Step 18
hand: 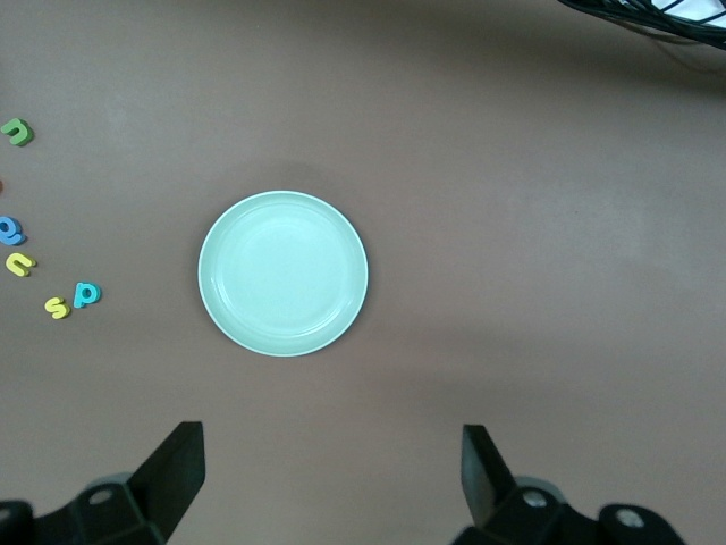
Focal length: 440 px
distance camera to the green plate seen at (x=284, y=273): 54 centimetres
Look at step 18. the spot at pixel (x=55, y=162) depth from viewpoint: 50 centimetres
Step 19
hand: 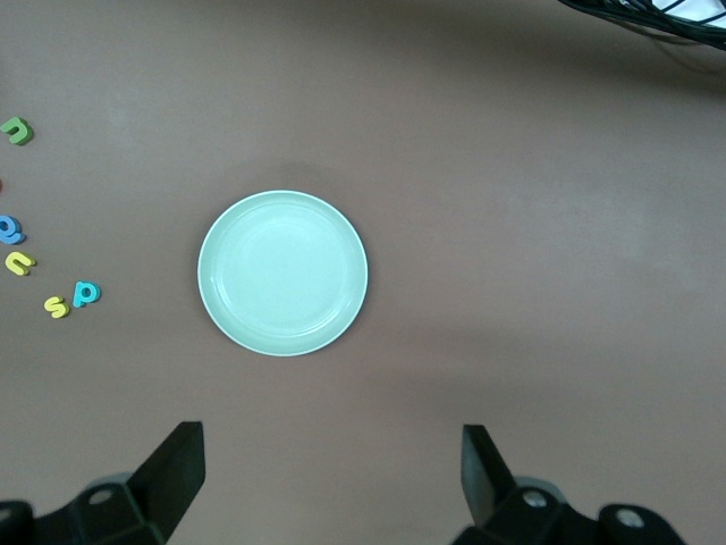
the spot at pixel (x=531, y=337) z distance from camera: 58 centimetres
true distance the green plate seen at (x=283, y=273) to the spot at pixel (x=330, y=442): 23 centimetres
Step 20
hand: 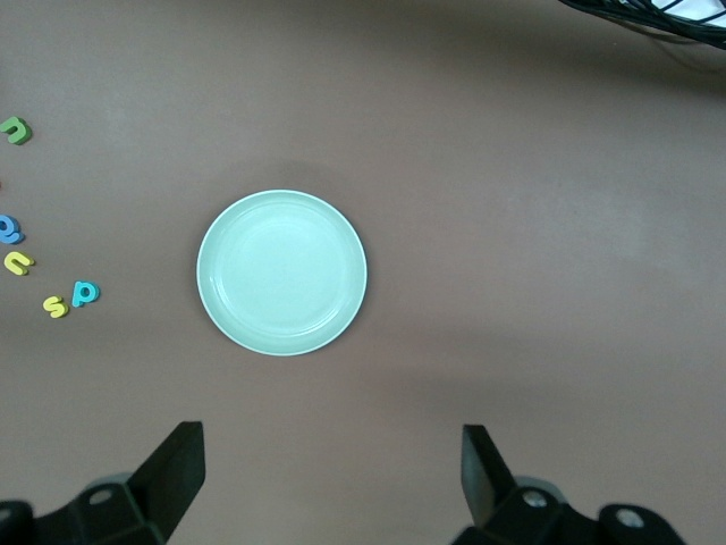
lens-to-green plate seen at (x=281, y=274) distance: 54 centimetres
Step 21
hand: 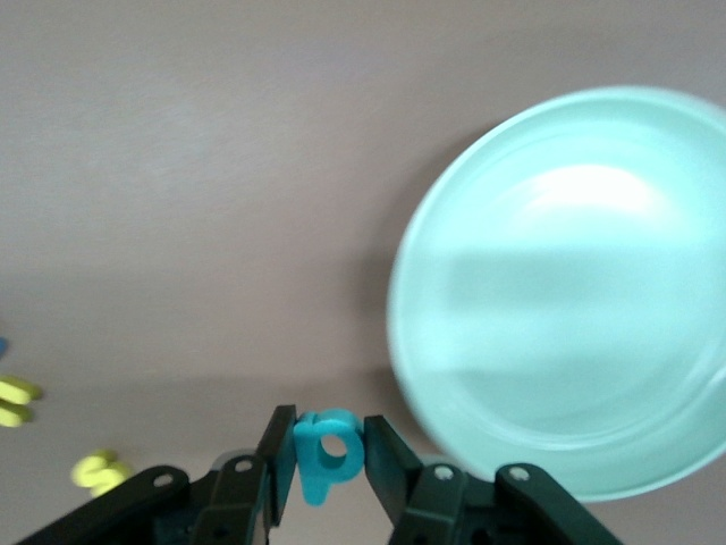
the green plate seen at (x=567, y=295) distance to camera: 23 centimetres
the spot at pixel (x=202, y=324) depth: 23 centimetres
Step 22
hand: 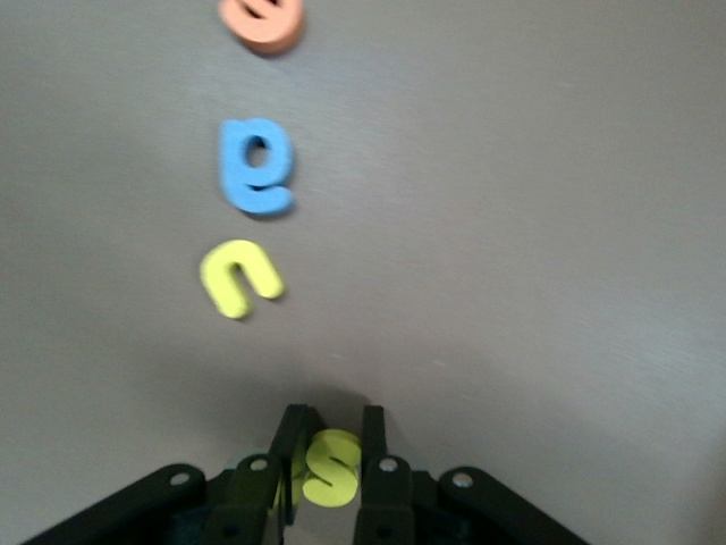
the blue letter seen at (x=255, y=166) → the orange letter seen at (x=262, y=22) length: 5 centimetres
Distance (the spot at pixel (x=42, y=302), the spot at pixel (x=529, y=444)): 19 centimetres
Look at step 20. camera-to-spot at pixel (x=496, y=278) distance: 57 centimetres
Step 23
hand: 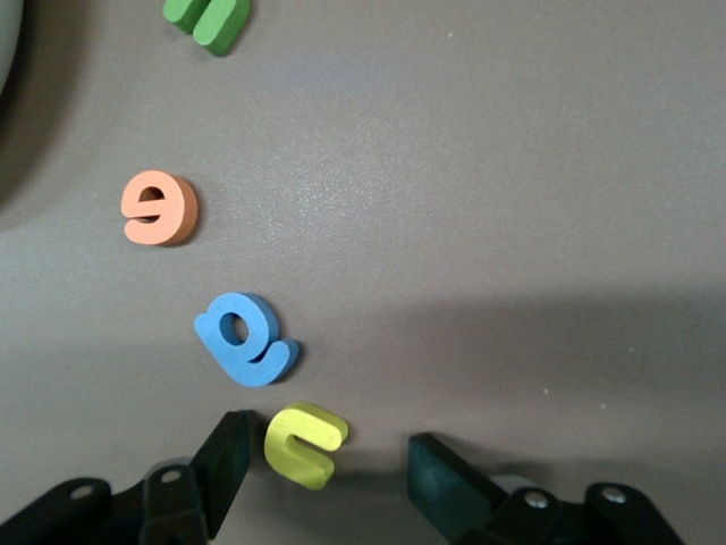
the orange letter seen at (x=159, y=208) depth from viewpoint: 15 centimetres
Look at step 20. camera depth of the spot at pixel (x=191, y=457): 14 centimetres
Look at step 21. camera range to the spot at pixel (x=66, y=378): 24 centimetres
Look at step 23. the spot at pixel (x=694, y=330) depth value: 12 centimetres
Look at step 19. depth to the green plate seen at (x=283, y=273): 54 centimetres
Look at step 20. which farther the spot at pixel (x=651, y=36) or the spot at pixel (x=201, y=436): The spot at pixel (x=651, y=36)
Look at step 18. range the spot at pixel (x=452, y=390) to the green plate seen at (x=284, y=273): 27 centimetres
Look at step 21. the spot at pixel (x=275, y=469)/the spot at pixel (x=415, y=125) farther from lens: The spot at pixel (x=415, y=125)
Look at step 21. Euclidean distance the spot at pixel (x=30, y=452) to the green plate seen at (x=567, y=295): 31 centimetres
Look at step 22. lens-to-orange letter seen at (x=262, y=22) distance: 15 centimetres
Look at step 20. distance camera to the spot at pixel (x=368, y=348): 57 centimetres
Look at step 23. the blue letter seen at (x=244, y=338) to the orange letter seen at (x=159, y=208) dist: 5 centimetres
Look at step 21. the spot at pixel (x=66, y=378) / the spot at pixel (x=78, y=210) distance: 9 centimetres
